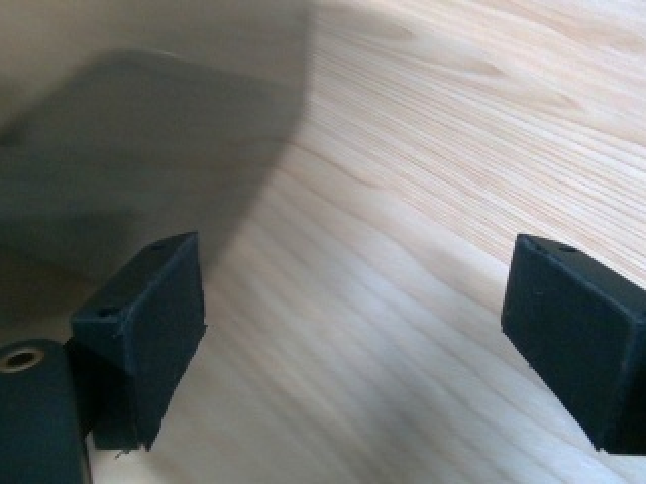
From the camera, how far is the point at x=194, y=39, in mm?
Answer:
228 millimeters
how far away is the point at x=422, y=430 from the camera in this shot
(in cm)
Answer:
11.9 centimeters
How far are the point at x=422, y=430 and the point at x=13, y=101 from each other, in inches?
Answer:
8.8 inches
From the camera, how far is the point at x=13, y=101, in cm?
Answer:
20.1 centimeters
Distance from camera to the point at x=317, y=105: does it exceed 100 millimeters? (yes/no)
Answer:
Yes
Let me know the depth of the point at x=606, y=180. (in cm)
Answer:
16.9 centimeters
